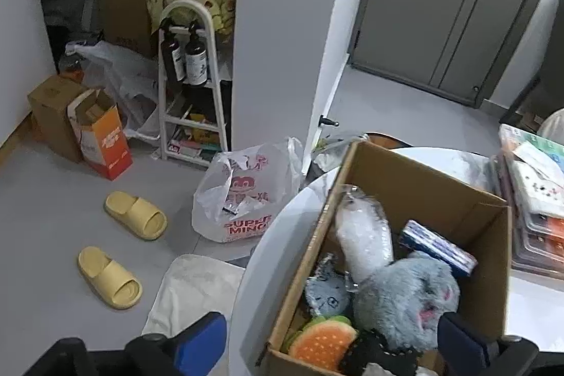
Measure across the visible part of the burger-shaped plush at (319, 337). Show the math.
Real size ≈ 3.7 cm
Edges: (302, 329), (346, 351)
Apparent size = sqrt((346 - 302)^2 + (351 - 329)^2) = 49 px
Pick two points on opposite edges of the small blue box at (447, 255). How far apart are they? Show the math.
Real size ≈ 7.6 cm
Edges: (402, 229), (473, 271)
Apparent size = sqrt((473 - 402)^2 + (271 - 229)^2) = 82 px
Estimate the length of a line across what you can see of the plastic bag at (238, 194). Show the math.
Real size ≈ 30.4 cm
Edges: (192, 206), (303, 179)
Apparent size = sqrt((303 - 192)^2 + (206 - 179)^2) = 114 px
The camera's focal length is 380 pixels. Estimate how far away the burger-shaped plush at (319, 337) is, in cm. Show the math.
Depth = focal length * real size / apparent size = 380 * 3.7 / 49 = 28.7 cm
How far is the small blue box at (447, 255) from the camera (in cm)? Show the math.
Depth = focal length * real size / apparent size = 380 * 7.6 / 82 = 35.2 cm
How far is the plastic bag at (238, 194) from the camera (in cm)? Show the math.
Depth = focal length * real size / apparent size = 380 * 30.4 / 114 = 101.3 cm
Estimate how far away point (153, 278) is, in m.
1.039
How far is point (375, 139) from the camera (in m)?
1.556
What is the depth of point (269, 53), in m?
0.933
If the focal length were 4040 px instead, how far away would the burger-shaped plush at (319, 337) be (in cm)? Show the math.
Depth = focal length * real size / apparent size = 4040 * 3.7 / 49 = 305.1 cm
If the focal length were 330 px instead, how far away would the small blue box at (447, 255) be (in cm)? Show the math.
Depth = focal length * real size / apparent size = 330 * 7.6 / 82 = 30.6 cm
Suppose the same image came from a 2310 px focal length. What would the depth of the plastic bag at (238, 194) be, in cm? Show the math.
Depth = focal length * real size / apparent size = 2310 * 30.4 / 114 = 616.0 cm
